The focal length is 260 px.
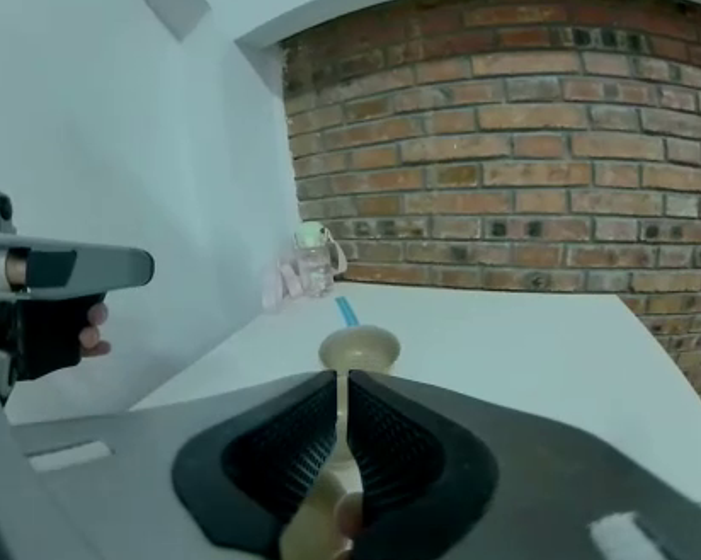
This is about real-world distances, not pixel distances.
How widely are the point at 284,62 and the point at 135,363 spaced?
79.5 centimetres

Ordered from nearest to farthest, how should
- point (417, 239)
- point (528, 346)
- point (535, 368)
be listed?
point (535, 368), point (528, 346), point (417, 239)

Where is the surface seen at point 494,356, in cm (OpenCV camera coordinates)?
(23.0, 12.7, 38.2)

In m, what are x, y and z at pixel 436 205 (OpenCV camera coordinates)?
(0.196, -0.167, 0.549)

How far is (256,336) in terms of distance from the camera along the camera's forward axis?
1.671ft

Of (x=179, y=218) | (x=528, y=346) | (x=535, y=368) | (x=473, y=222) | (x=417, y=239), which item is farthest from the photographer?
(x=417, y=239)

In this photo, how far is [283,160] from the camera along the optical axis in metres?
0.63

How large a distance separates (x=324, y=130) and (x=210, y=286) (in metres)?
0.47

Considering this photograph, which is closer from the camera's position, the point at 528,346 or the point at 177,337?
the point at 528,346

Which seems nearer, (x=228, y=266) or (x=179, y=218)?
(x=179, y=218)

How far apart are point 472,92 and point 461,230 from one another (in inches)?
11.90

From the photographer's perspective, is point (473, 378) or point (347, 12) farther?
point (347, 12)

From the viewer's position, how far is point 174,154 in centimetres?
41.2

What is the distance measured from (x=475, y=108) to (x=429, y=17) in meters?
0.23

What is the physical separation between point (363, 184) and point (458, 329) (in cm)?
39.3

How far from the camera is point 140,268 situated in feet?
0.45

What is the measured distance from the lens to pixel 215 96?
428mm

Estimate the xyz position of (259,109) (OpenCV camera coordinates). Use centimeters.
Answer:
(-23.0, -42.3, 53.7)

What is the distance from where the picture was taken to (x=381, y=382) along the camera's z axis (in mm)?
99

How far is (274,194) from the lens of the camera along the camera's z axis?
632 mm

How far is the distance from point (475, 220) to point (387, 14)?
52.4cm

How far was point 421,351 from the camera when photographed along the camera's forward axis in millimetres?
424

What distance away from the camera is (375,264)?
668mm
